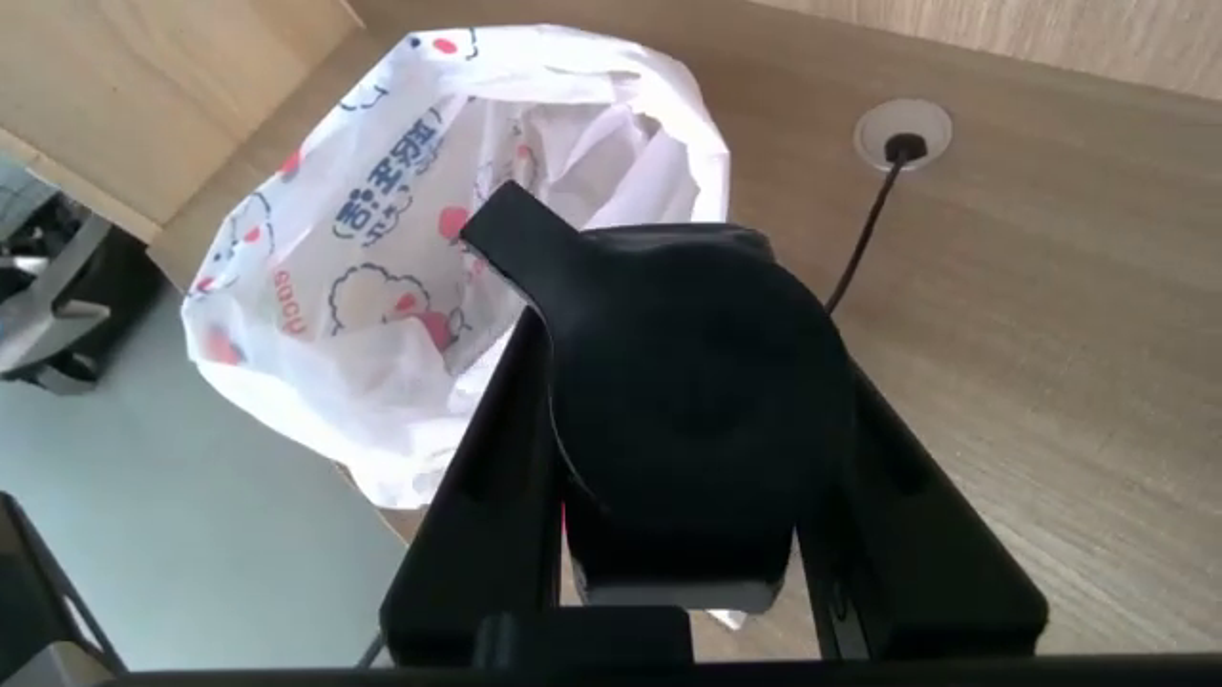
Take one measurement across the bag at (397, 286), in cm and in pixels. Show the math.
True span ≈ 31.1 cm
Edges: (260, 418), (646, 50)
Span in pixels = √((646 - 260)² + (418 - 50)²) = 533 px
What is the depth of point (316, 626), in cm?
123.3
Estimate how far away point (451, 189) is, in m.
0.45
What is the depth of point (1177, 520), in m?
0.28
